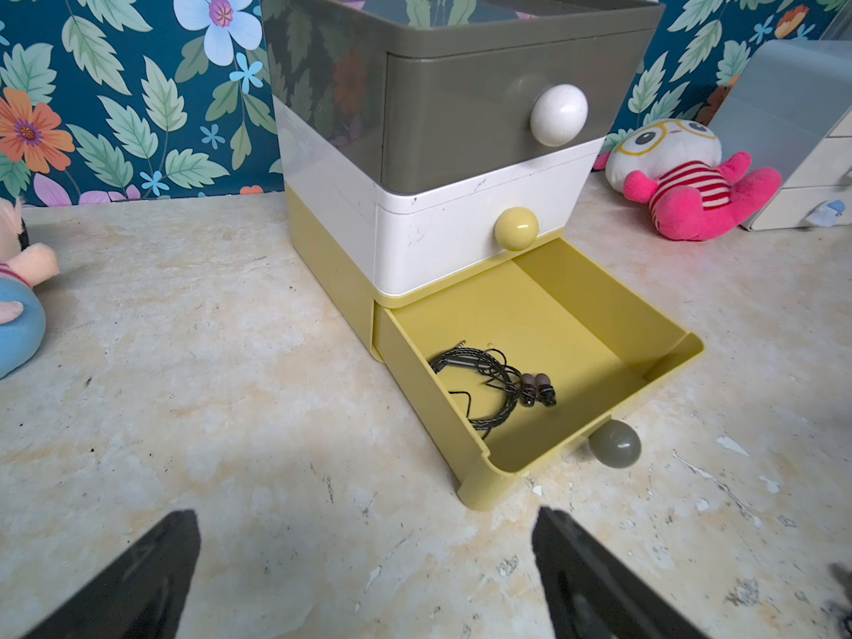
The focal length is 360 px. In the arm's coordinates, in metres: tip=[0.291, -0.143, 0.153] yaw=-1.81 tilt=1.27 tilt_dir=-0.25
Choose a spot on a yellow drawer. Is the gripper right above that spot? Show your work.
Yellow drawer: pixel (545, 307)
Spot straight below the gripper: (360, 625)
Error right in the picture ~ 0.175 m
Error up in the picture ~ 0.229 m
Picture right, in the arm's axes = (cos(yaw), sin(yaw)) = (cos(-1.81), sin(-1.81)) = (-0.237, -0.972)
Picture up, in the arm's axes = (-sin(yaw), cos(yaw)) = (0.972, -0.237)
Move = error right * picture right + error up * picture up = 0.175 * (-0.237, -0.972) + 0.229 * (0.972, -0.237) = (0.181, -0.224) m
Goal = tip + move = (0.291, -0.143) + (0.181, -0.224) = (0.472, -0.367) m
Distance to move = sqrt(0.181**2 + (-0.224)**2) = 0.288 m
Lined up (within 0.02 m)? 0.288 >= 0.02, so no
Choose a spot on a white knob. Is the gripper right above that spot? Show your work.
White knob: pixel (559, 108)
Spot straight below the gripper: (360, 625)
Error right in the picture ~ 0.098 m
Error up in the picture ~ 0.179 m
Picture right, in the arm's axes = (cos(yaw), sin(yaw)) = (cos(-1.81), sin(-1.81)) = (-0.237, -0.972)
Picture up, in the arm's axes = (-sin(yaw), cos(yaw)) = (0.972, -0.237)
Move = error right * picture right + error up * picture up = 0.098 * (-0.237, -0.972) + 0.179 * (0.972, -0.237) = (0.151, -0.138) m
Goal = tip + move = (0.291, -0.143) + (0.151, -0.138) = (0.442, -0.281) m
Distance to move = sqrt(0.151**2 + (-0.138)**2) = 0.205 m
Lined up (within 0.02 m)? 0.205 >= 0.02, so no
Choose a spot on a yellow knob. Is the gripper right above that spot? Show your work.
Yellow knob: pixel (516, 229)
Spot straight below the gripper: (360, 625)
Error right in the picture ~ 0.100 m
Error up in the picture ~ 0.185 m
Picture right, in the arm's axes = (cos(yaw), sin(yaw)) = (cos(-1.81), sin(-1.81)) = (-0.237, -0.972)
Picture up, in the arm's axes = (-sin(yaw), cos(yaw)) = (0.972, -0.237)
Move = error right * picture right + error up * picture up = 0.100 * (-0.237, -0.972) + 0.185 * (0.972, -0.237) = (0.156, -0.141) m
Goal = tip + move = (0.291, -0.143) + (0.156, -0.141) = (0.447, -0.284) m
Distance to move = sqrt(0.156**2 + (-0.141)**2) = 0.210 m
Lined up (within 0.02 m)? 0.210 >= 0.02, so no
